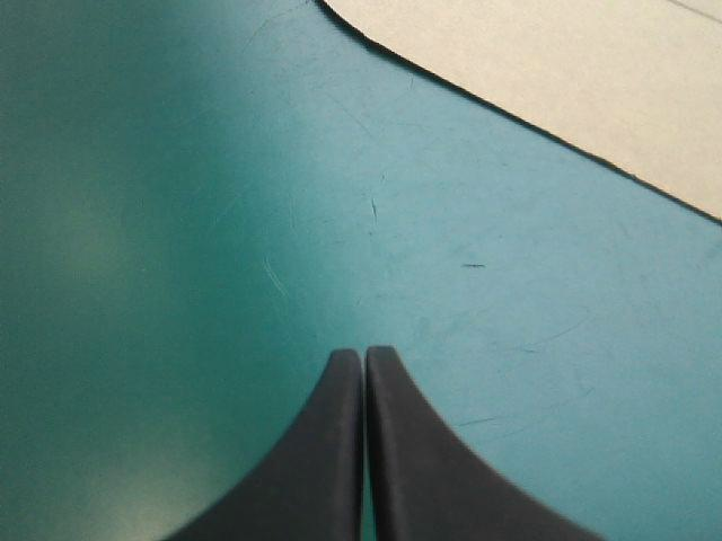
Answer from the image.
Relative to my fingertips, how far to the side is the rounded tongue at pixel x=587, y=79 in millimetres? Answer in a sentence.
Seen from the wrist camera, the rounded tongue at pixel x=587, y=79 is offset from the fingertips by 104 millimeters to the right.
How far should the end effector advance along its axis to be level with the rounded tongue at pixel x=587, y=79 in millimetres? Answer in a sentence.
The forward distance from the fingertips along the gripper's pointing direction to the rounded tongue at pixel x=587, y=79 is 161 millimeters.
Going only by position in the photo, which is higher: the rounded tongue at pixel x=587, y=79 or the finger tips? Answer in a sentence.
The rounded tongue at pixel x=587, y=79 is higher in the photo.
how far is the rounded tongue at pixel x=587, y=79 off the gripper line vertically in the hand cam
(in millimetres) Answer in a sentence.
The up/down move of the end effector in its own frame that lines it up with the rounded tongue at pixel x=587, y=79 is 51 millimeters up.
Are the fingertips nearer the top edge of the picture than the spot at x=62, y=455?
Yes.
